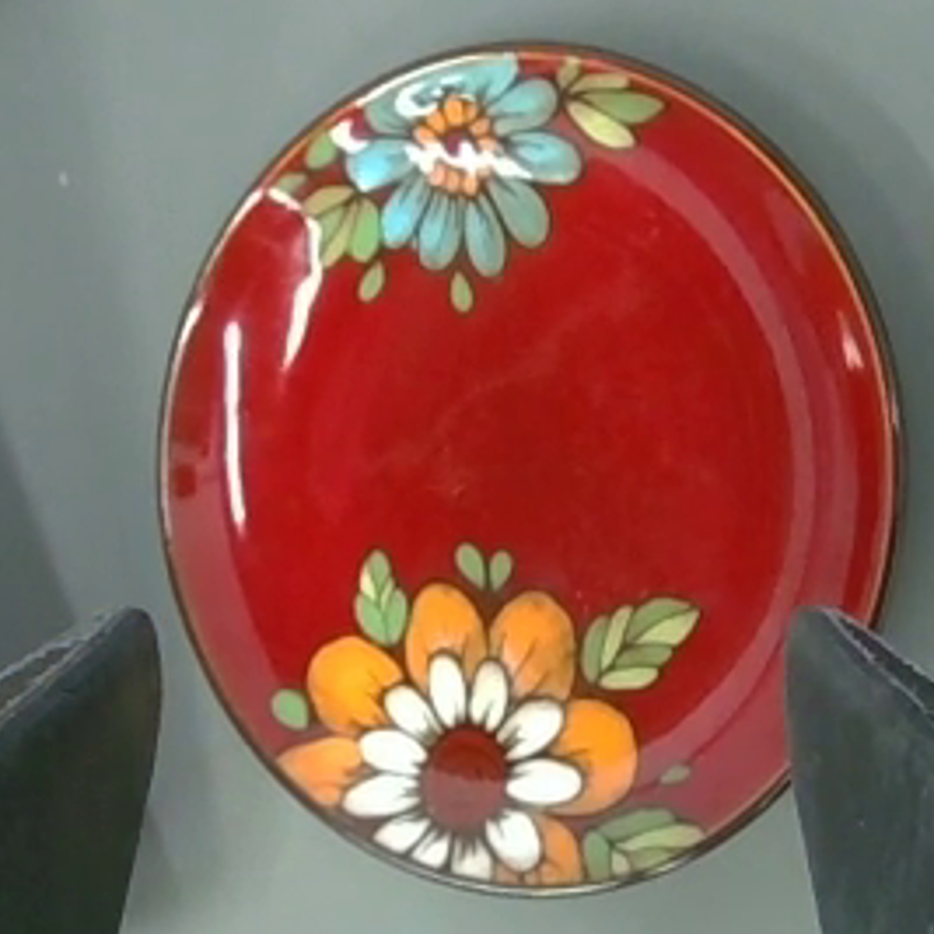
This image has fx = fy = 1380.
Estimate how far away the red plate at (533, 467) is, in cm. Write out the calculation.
True span ≈ 15.6 cm
Opposite edges: (338, 832), (711, 103)
Apparent span = √((711 − 338)² + (832 − 103)²) = 819 px
Distance = focal length × true span ÷ apparent span = 1380 × 15.6 ÷ 819 = 26.3 cm
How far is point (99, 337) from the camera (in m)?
0.329
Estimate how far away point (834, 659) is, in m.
0.129
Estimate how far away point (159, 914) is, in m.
0.321
